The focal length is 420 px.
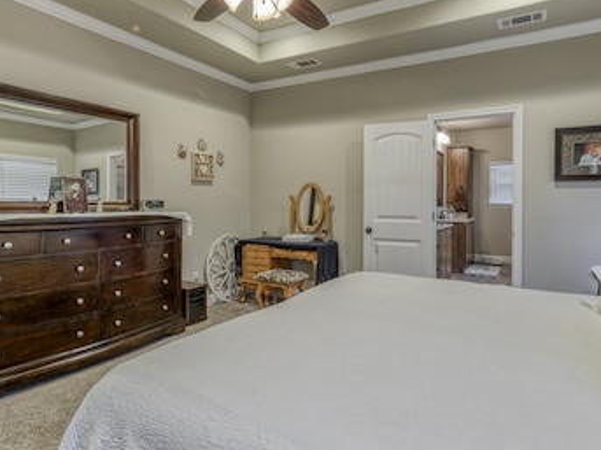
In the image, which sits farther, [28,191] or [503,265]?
[503,265]

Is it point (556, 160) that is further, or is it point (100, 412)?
point (556, 160)

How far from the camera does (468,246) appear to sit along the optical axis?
24.4ft

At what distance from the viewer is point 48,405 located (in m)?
2.54

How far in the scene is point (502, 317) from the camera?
182 cm

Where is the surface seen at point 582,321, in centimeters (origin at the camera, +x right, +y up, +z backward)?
(119, -40, -178)

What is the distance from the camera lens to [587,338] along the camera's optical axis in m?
1.56

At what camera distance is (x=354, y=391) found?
116cm

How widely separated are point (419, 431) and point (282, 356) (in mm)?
553

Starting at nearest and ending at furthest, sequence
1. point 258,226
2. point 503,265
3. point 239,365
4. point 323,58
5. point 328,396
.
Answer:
point 328,396
point 239,365
point 323,58
point 258,226
point 503,265

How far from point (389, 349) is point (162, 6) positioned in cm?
325

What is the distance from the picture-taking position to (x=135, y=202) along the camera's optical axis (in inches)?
154

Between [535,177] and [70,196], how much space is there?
3.95m

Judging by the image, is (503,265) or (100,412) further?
(503,265)

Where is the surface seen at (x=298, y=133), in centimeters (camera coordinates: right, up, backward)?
(-1, 111, -506)

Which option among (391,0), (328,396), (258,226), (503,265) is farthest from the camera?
(503,265)

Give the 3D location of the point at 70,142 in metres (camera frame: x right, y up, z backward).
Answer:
(-1.84, 0.67, -3.43)

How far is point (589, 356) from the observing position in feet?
4.57

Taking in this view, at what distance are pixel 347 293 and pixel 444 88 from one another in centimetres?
286

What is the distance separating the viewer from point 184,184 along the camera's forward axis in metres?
4.47

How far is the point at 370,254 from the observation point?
456 centimetres

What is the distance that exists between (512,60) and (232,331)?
12.1 ft

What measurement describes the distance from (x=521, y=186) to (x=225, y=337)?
332 cm
